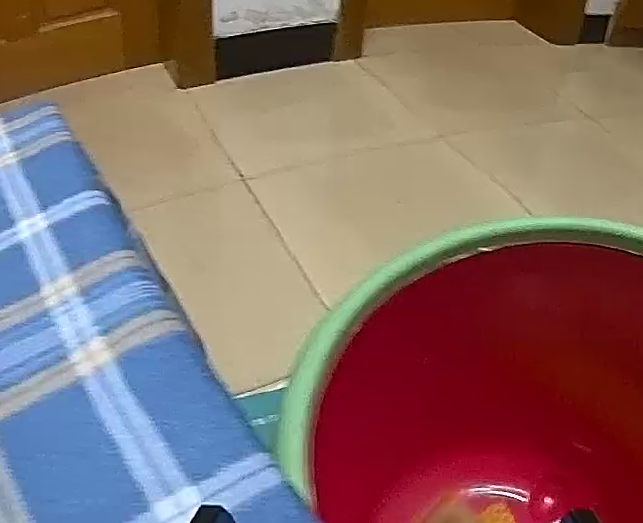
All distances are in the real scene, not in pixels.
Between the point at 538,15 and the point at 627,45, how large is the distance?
0.439 m

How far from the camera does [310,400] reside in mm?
215

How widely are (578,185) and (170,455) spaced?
1.330 meters

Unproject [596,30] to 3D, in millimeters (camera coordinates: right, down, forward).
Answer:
(1003, -925, 2040)

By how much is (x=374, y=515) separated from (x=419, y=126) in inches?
46.89

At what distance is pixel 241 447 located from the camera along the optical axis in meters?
0.170

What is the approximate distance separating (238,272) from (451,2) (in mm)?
1457

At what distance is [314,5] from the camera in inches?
61.62

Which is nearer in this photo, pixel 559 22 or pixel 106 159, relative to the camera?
pixel 106 159

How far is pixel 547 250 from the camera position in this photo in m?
0.280

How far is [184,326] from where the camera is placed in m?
0.206

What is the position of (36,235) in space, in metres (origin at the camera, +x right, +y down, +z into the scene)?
(-0.121, -0.015, 0.238)

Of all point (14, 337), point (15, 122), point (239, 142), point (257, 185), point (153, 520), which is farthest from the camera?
point (239, 142)

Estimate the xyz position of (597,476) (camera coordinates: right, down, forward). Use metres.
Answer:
(0.193, 0.148, 0.376)

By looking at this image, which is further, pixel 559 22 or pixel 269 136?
pixel 559 22

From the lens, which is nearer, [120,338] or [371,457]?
[120,338]

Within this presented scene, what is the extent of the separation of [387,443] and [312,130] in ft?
3.717

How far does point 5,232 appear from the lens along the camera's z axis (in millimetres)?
240

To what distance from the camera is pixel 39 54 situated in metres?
1.491

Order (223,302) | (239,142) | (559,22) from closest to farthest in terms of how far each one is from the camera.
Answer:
(223,302) → (239,142) → (559,22)

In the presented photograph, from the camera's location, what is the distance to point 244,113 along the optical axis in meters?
1.458

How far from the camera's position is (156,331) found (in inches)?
7.94

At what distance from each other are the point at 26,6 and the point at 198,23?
49.1cm
